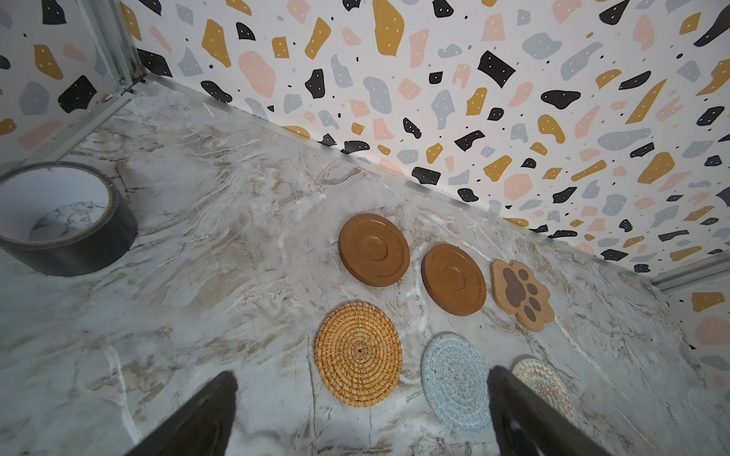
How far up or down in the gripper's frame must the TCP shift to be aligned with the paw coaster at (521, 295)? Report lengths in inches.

You'd move 7.2 inches down.

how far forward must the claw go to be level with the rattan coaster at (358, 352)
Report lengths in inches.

It's 6.0 inches.

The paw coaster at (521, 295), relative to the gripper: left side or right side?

The answer is right.

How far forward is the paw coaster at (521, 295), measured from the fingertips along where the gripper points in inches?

11.1 inches or so.

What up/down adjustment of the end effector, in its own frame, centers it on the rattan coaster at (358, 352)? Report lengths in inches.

Shift 6.1 inches down.

